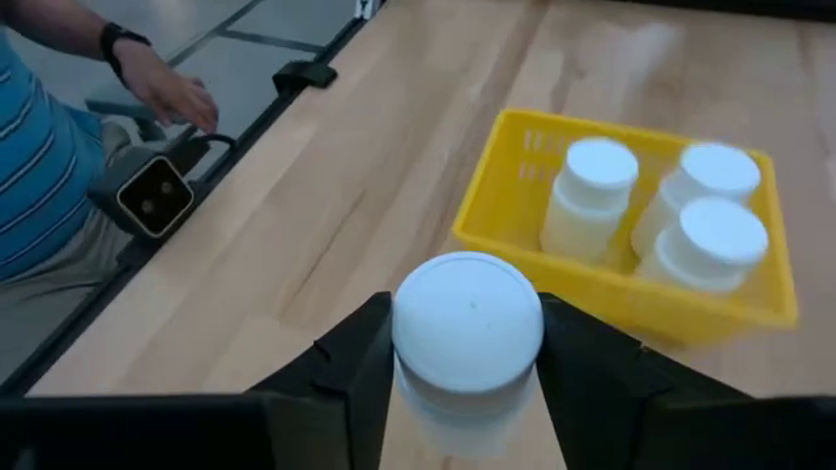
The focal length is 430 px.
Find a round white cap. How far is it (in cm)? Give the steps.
Location: (468, 311)
Edges: (467, 252), (467, 392)
Span in the image = 392 - 252 = 140 px
True span: about 3.5 cm
Depth = focal length * true span / span in the image = 430 * 3.5 / 140 = 10.8 cm
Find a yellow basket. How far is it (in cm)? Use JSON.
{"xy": [689, 317], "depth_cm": 20.2}
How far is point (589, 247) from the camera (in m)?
0.239
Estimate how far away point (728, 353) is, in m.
0.226
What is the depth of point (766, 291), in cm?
18.8
